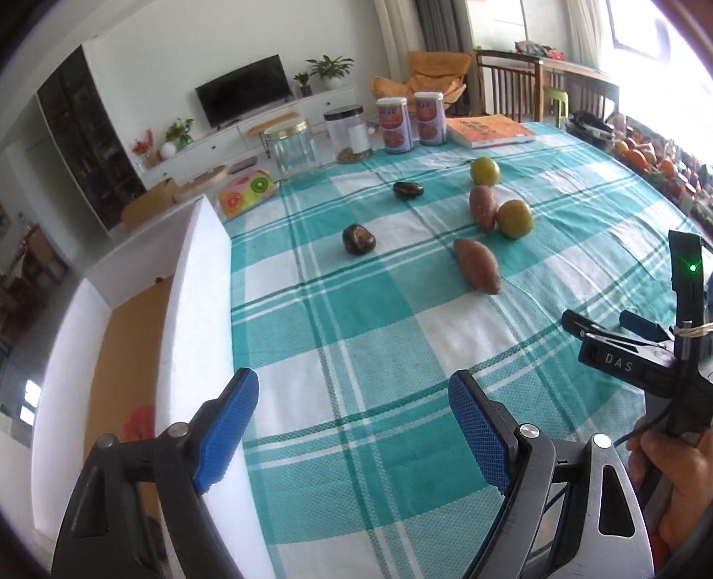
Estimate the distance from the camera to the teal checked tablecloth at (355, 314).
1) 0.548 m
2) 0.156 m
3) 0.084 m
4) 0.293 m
4

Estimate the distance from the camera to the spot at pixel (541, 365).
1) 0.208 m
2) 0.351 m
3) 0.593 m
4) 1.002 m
1

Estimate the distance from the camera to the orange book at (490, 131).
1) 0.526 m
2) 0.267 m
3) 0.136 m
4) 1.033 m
1

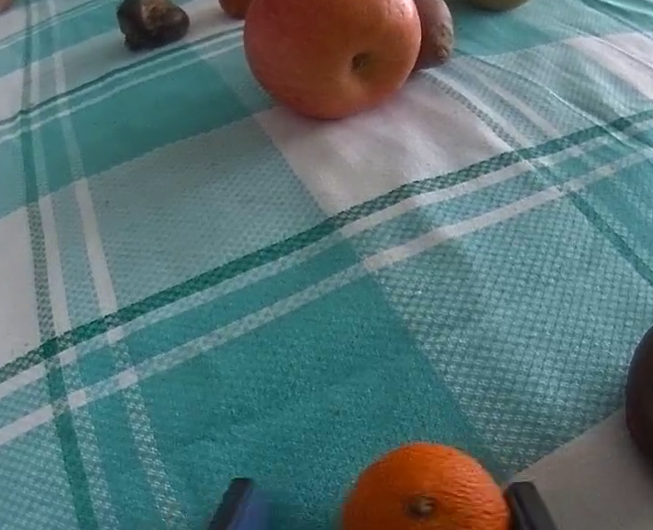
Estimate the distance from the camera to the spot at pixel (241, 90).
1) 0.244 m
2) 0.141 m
1

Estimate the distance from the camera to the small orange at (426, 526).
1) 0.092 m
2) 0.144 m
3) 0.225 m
1

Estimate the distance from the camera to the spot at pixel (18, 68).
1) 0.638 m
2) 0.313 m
2

